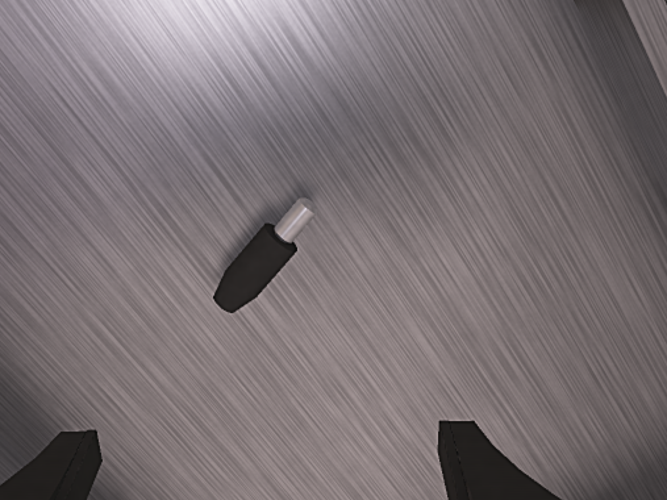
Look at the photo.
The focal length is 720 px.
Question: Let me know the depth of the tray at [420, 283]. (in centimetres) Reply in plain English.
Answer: The depth of the tray at [420, 283] is 18.3 centimetres.

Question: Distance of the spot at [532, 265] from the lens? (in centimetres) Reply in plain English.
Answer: Seen from the camera, the spot at [532, 265] lies at a depth of 18.2 centimetres.

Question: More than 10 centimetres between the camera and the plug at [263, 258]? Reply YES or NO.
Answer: YES

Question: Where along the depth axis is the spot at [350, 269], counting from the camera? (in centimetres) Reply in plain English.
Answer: The depth of the spot at [350, 269] is 18.1 centimetres.

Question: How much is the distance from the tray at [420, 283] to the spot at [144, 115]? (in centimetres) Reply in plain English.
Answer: A string stretched from the tray at [420, 283] to the spot at [144, 115] would measure 7.8 centimetres.

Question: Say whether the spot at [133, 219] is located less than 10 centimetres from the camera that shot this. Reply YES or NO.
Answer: NO

